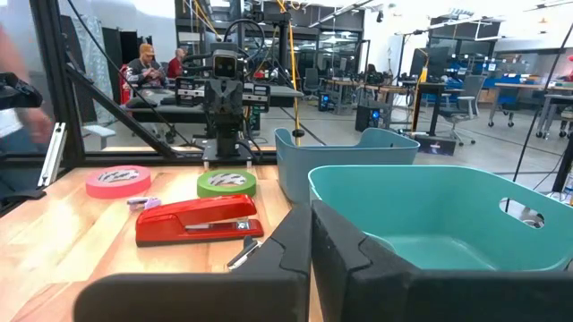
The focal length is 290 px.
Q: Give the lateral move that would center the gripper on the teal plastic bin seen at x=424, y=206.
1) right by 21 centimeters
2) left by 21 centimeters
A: 1) right by 21 centimeters
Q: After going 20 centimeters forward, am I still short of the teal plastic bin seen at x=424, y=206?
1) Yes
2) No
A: 1) Yes
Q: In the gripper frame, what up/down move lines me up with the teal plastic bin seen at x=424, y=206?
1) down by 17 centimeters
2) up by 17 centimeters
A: 1) down by 17 centimeters
